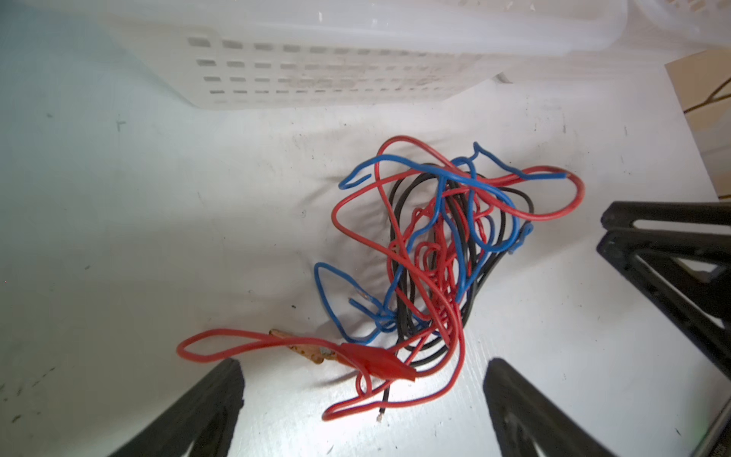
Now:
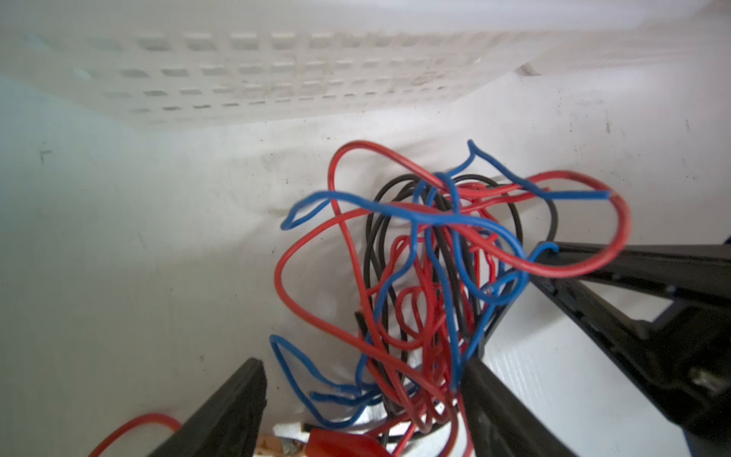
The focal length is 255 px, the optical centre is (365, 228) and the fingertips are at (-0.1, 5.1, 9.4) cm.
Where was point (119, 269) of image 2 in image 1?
[182, 219]
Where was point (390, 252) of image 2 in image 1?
[411, 216]
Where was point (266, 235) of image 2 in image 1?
[298, 200]
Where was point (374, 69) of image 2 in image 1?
[393, 71]
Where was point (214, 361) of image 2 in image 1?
[261, 292]
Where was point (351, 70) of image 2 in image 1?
[378, 71]
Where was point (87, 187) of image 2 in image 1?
[155, 152]
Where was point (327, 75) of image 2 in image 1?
[360, 73]
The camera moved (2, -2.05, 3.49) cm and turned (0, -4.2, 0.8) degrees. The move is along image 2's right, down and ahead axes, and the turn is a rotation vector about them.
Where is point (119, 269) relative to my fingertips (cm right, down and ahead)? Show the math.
Match in image 1: (182, 219)
Lens distortion: small
With the camera's turn undone = (182, 219) rotated by (0, 4.2, -0.8) degrees = (209, 222)
Shift in x = 209 − 119 = 90 px
Pixels from centre = 209 − 365 = -156 px
Depth = (focal length × move right − pixels from centre × move ahead) / shift = (255 × 2 − (-156) × 3.49) / 90 = (510 − (-544.44)) / 90 = 1054.44 / 90 = 11.7 cm
Right of the camera = (x − centre x) × depth / focal length = (119 − 365) × 11.7 / 255 = -11.3 cm
Down from the camera = (y − centre y) × depth / focal length = (269 − 228) × 11.7 / 255 = 1.9 cm
Offset = (right, down, depth) − fingertips = (-11.3, 1.9, 11.7) − (-0.1, 5.1, 9.4) = (-11.2, -3.2, 2.3) cm
Between the fingers? no
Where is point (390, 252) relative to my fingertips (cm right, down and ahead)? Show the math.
Match in image 1: (411, 216)
Lens distortion: small, but non-square pixels can throw off triangulation
Depth ≈ 14.7 cm
Right of the camera = (x − centre x) × depth / focal length = (390 − 365) × 14.7 / 255 = 1.4 cm
Down from the camera = (y − centre y) × depth / focal length = (252 − 228) × 14.7 / 255 = 1.4 cm
Offset = (right, down, depth) − fingertips = (1.4, 1.4, 14.7) − (-0.1, 5.1, 9.4) = (1.5, -3.7, 5.3) cm
Between the fingers? no
